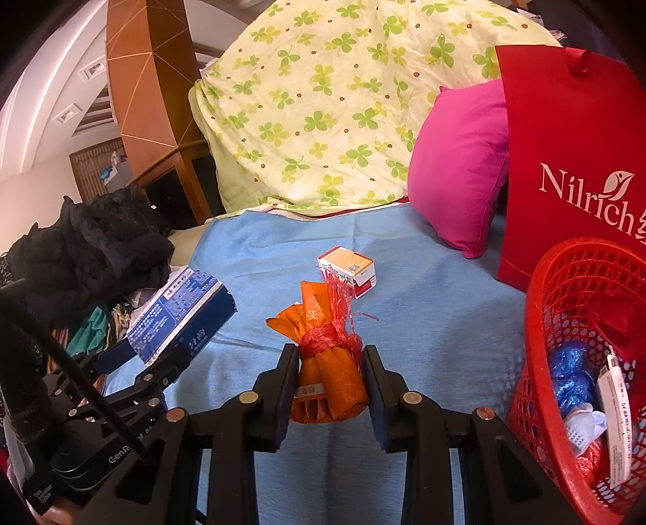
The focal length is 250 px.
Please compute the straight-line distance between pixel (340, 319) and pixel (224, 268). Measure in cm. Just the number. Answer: 59.6
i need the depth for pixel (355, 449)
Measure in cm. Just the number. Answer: 19.2
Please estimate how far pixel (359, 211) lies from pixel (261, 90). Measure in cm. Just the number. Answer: 71.0
